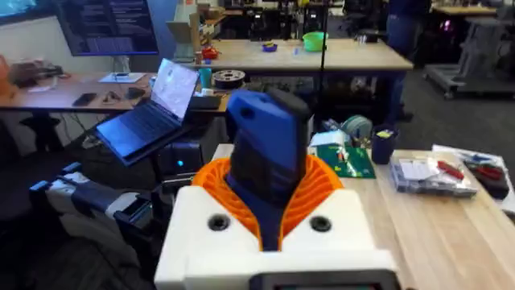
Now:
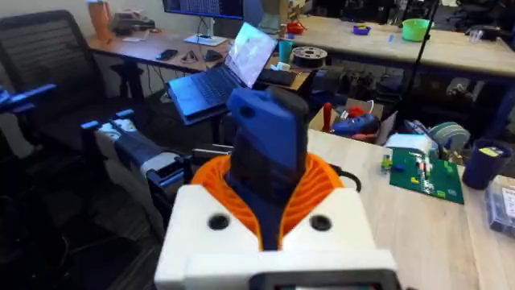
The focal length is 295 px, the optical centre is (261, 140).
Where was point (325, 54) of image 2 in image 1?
[243, 74]
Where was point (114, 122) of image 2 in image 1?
[64, 177]
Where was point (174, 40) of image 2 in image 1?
[88, 83]
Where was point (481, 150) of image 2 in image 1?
[378, 134]
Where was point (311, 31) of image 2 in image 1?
[225, 54]
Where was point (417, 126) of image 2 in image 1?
[331, 124]
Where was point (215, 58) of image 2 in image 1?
[138, 94]
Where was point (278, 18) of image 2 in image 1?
[193, 47]
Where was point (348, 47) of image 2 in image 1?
[262, 65]
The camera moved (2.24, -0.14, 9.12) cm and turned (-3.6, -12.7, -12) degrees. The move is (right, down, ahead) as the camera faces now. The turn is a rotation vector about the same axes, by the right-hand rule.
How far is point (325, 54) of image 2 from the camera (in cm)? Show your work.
Match in image 1: (243, 74)
Lens distortion: small
Corrected for the turn = (243, 74) rotated by (3.6, 12.7, 12) degrees = (325, 58)
Shift in y = 58 - 54 = 4 px, too small to triangulate
Depth by eye ~ 162.8 cm
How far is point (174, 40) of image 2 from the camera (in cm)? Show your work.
Match in image 1: (88, 83)
Lens distortion: small
Corrected for the turn = (88, 83) rotated by (3.6, 12.7, 12) degrees = (180, 44)
Shift in x = 180 - 174 = 6 px, too small to triangulate
Depth by eye ~ 204.2 cm
